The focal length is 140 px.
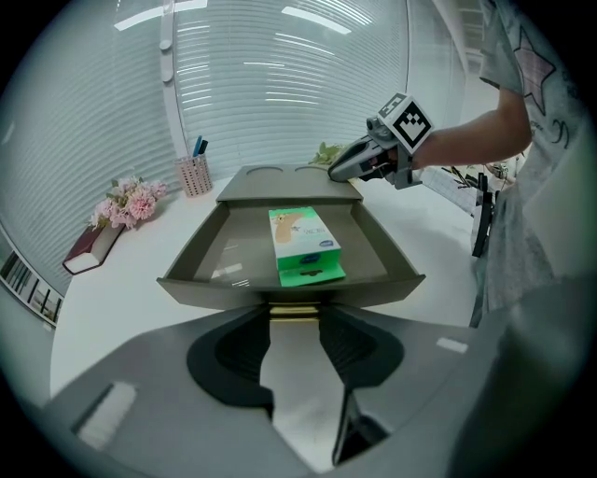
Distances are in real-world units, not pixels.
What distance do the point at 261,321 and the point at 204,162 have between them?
37.9 centimetres

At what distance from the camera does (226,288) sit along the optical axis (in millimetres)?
93

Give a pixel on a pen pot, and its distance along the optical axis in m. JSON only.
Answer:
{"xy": [193, 172], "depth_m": 0.275}

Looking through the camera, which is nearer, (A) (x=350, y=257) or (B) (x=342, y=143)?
(A) (x=350, y=257)

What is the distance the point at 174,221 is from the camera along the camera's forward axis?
0.239 meters

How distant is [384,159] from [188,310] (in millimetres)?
356

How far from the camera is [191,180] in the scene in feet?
0.932

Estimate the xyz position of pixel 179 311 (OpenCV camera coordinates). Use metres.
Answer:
(-0.133, 0.086, 0.122)

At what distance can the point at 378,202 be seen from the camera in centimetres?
31.6

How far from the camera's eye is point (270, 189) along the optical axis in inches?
8.81

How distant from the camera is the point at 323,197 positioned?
0.213 metres

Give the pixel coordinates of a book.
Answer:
(94,246)

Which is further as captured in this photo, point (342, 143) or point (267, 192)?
point (342, 143)

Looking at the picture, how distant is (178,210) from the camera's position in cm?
27.0

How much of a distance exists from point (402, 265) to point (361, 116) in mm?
756

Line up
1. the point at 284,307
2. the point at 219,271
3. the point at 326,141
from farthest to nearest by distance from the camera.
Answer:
1. the point at 326,141
2. the point at 219,271
3. the point at 284,307

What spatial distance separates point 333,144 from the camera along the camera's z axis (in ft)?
1.810

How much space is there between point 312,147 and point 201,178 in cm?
43.3

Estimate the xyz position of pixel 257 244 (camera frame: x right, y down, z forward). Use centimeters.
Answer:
(-4.3, 0.9, 15.7)
